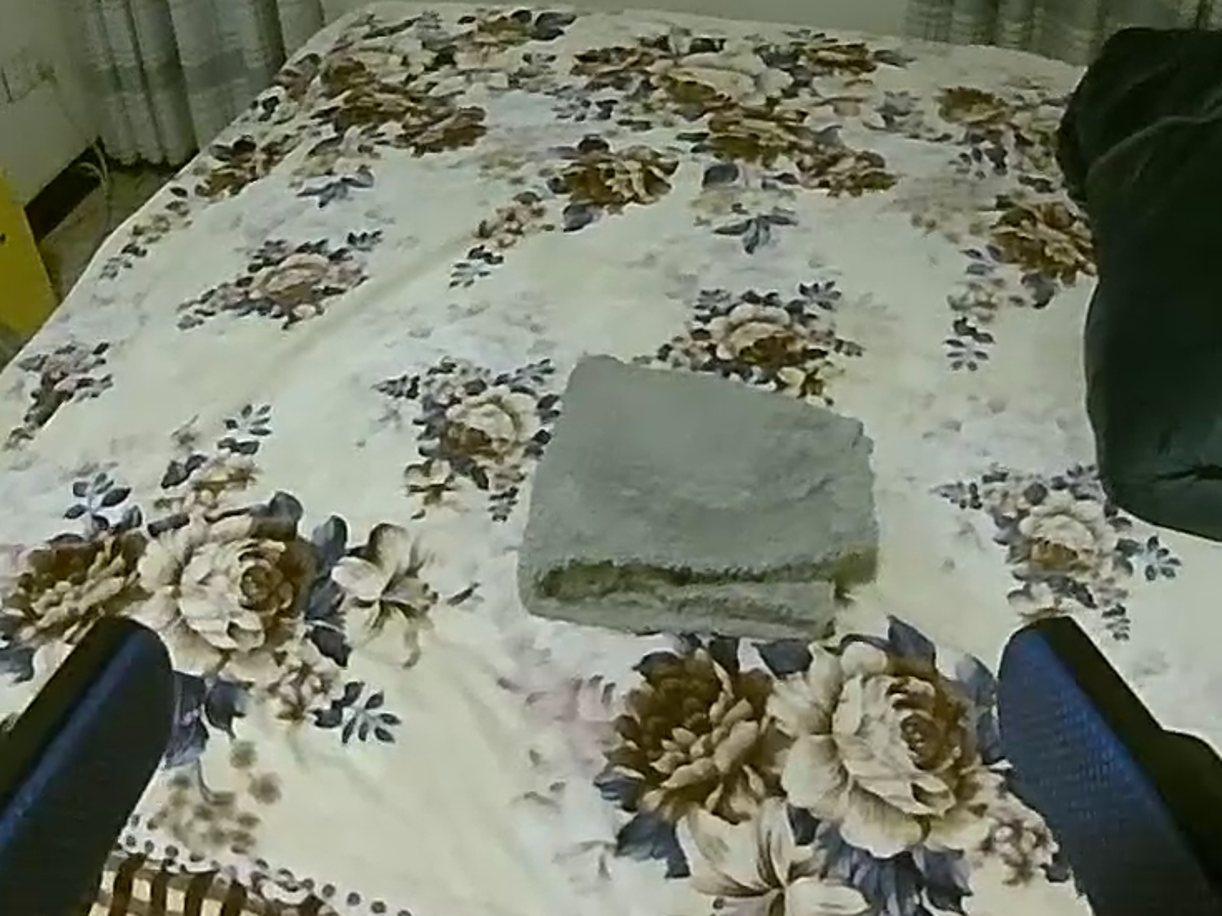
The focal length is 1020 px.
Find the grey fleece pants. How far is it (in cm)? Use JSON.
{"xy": [697, 499], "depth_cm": 83.8}
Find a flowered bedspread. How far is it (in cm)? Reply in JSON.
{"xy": [403, 228], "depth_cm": 118.1}
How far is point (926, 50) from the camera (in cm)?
151.2
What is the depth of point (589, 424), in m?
0.912
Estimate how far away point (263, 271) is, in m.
1.132
